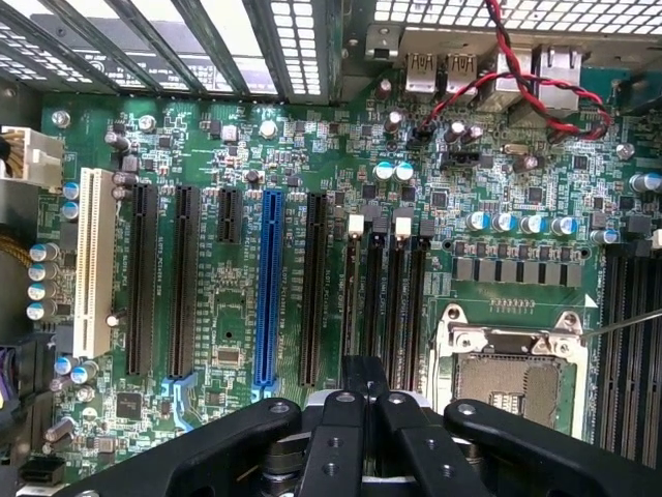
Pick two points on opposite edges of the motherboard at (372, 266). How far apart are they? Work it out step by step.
True size: about 26.9 cm
Endpoints: (40, 289), (604, 251)
Apparent size = sqrt((604 - 40)^2 + (289 - 251)^2) = 565 px
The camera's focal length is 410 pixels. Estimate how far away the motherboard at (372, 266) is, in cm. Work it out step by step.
Depth = focal length * true size / apparent size = 410 * 26.9 / 565 = 19.5 cm
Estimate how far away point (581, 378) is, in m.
0.195
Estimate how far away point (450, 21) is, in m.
0.152
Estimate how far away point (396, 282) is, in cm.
19.1
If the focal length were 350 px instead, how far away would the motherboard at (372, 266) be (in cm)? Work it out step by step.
Depth = focal length * true size / apparent size = 350 * 26.9 / 565 = 16.7 cm
